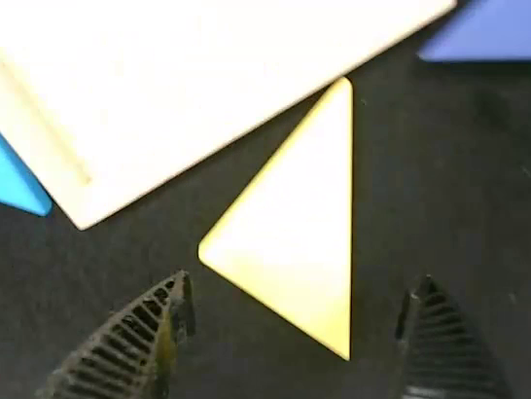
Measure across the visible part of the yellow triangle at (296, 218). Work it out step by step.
Physical span ≈ 4.4 cm
Opposite edges: (220, 218), (351, 219)
Span in pixels = √((351 - 220)² + (219 - 218)²) = 131 px
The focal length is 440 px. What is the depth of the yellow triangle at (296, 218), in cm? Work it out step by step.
Distance = focal length · physical span / span in pixels = 440 · 4.4 / 131 = 14.8 cm
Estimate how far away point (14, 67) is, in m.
0.126
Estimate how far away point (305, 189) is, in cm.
14.4
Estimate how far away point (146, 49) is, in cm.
12.5
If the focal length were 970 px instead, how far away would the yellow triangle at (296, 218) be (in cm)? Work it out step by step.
Distance = focal length · physical span / span in pixels = 970 · 4.4 / 131 = 32.6 cm
